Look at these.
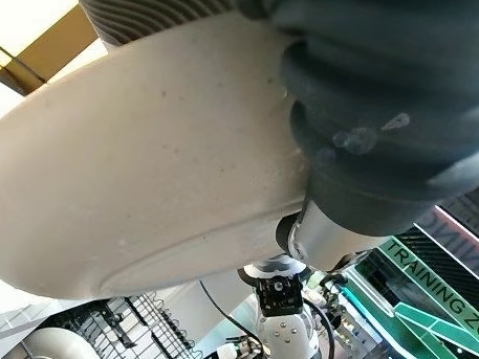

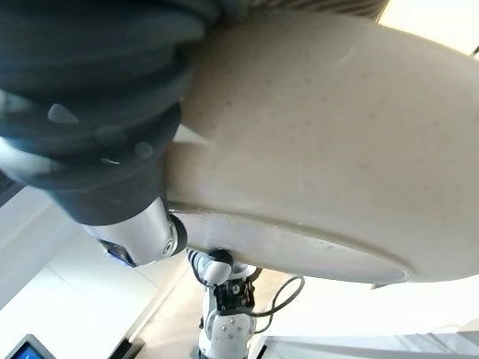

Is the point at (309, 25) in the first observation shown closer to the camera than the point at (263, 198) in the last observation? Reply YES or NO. YES.
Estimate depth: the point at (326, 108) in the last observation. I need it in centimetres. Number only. 9.2
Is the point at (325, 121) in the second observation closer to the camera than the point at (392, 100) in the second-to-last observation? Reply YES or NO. NO.
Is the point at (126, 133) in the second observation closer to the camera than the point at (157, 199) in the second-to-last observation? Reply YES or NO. YES.
